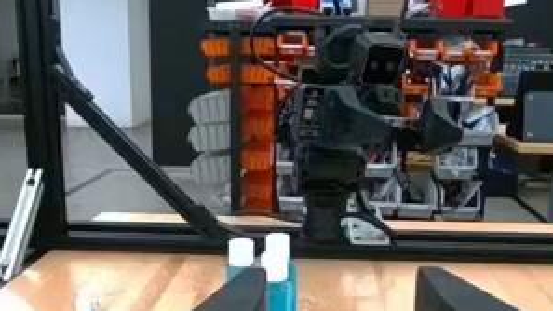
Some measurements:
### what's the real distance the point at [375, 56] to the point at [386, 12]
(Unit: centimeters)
~178.6 centimeters

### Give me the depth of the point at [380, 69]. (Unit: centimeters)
~61.9 centimeters

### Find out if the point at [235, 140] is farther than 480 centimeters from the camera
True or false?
False

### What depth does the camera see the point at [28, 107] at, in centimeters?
~74.2 centimeters

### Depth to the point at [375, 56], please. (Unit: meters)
~0.611 meters

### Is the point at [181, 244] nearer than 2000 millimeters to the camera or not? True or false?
True

